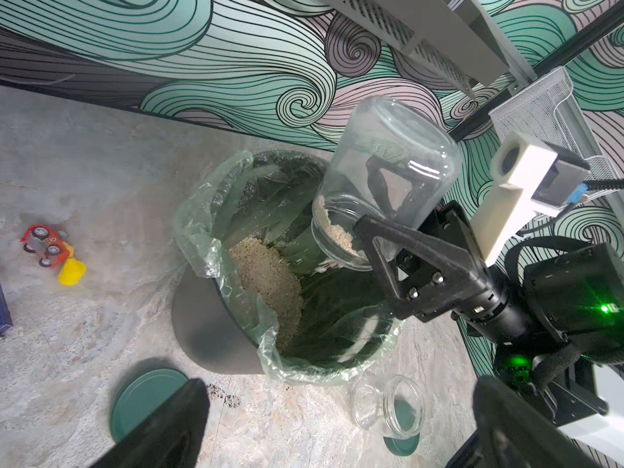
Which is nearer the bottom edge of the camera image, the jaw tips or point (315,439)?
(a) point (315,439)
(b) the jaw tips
a
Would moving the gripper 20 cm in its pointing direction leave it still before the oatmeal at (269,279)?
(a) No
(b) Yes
b
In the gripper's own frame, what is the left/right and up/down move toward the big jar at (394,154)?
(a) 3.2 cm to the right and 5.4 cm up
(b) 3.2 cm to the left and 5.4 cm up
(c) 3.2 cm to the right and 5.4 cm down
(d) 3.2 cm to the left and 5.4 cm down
a
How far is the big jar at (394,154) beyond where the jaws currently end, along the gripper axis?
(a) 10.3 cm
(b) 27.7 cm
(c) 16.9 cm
a
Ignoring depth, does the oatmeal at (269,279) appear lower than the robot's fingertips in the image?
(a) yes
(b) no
b
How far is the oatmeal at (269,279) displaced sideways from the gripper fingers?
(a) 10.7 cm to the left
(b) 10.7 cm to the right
a
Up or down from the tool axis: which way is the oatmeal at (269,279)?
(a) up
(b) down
b
